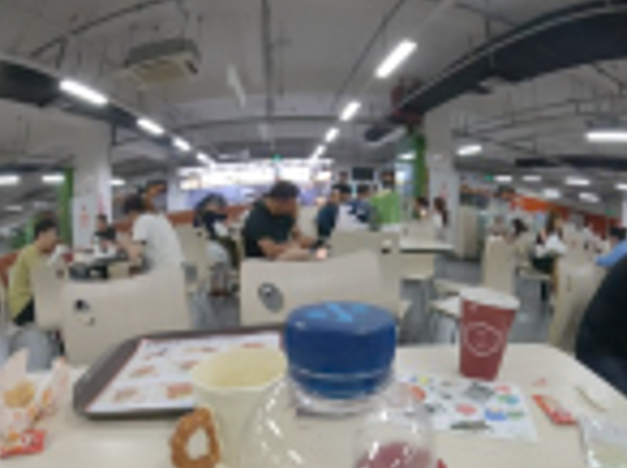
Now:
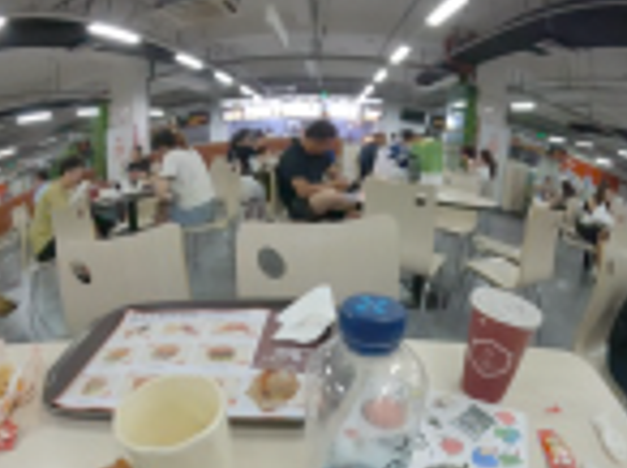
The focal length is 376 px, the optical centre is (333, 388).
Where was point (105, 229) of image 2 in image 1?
hidden
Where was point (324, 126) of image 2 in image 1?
[285, 186]
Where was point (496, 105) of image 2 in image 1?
[443, 152]
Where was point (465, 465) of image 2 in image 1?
[482, 420]
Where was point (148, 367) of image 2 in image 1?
[177, 377]
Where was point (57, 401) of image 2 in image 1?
[88, 409]
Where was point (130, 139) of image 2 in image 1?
[95, 208]
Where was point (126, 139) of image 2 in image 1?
[91, 208]
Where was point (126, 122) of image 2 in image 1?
[91, 190]
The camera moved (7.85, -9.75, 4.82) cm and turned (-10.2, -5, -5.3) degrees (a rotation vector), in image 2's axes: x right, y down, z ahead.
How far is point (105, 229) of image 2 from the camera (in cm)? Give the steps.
In image 1: hidden, so can't triangulate
Estimated depth ≈ 245.2 cm
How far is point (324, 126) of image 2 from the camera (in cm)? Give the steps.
In image 1: (285, 186)
Lens distortion: too large to triangulate
Estimated depth ≈ 202.1 cm
